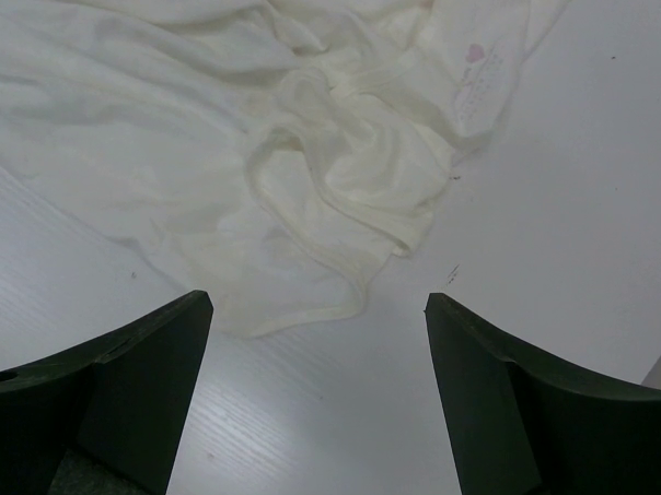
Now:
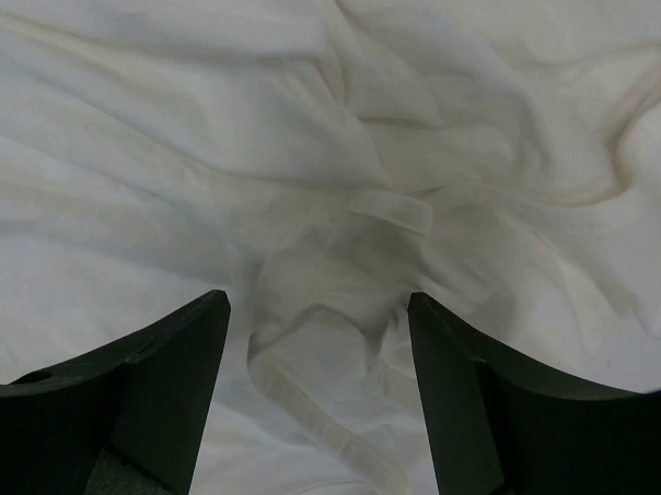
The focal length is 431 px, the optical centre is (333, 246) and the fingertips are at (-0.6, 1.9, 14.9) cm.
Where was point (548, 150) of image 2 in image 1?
[371, 41]
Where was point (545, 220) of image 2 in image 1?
[383, 81]
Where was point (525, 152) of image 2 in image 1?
[363, 49]
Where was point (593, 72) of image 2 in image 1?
[394, 21]
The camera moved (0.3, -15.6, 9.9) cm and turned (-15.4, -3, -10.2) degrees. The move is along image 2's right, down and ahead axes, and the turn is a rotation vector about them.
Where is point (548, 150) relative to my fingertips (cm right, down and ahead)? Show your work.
Same point in image 1: (371, 41)
Lens distortion: small
Without the rotation = (371, 41) rotated by (15.4, 3, 10.2) degrees = (458, -114)
Shift in y = -114 - 150 = -264 px
Pixels from centre = -114 - 246 = -360 px
Depth = (focal length * move down - pixels from centre * move ahead) / shift = (431 * (-15.6) - (-360) * 9.9) / (-264) = (-6723.6 - (-3564)) / (-264) = -3159.6 / (-264) = 12.0 cm
Right of the camera = (x - centre x) * depth / focal length = (548 - 333) * 12.0 / 431 = 6.0 cm
Down from the camera = (y - centre y) * depth / focal length = (150 - 246) * 12.0 / 431 = -2.7 cm
From the fingertips = (right, down, depth) - fingertips = (6.0, -2.7, 12.0) - (-0.6, 1.9, 14.9) = (6.6, -4.6, -2.9) cm
Between the fingers? no
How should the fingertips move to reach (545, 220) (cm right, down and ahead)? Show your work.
Same point in image 1: (383, 81)
Lens distortion: small
Without the rotation = (383, 81) rotated by (15.4, 3, 10.2) degrees = (460, -57)
Shift in y = -57 - 220 = -277 px
Pixels from centre = -57 - 246 = -303 px
Depth = (focal length * move down - pixels from centre * move ahead) / shift = (431 * (-15.6) - (-303) * 9.9) / (-277) = (-6723.6 - (-2999.7)) / (-277) = -3723.9 / (-277) = 13.4 cm
Right of the camera = (x - centre x) * depth / focal length = (545 - 333) * 13.4 / 431 = 6.6 cm
Down from the camera = (y - centre y) * depth / focal length = (220 - 246) * 13.4 / 431 = -0.8 cm
From the fingertips = (right, down, depth) - fingertips = (6.6, -0.8, 13.4) - (-0.6, 1.9, 14.9) = (7.2, -2.7, -1.5) cm
Between the fingers? no
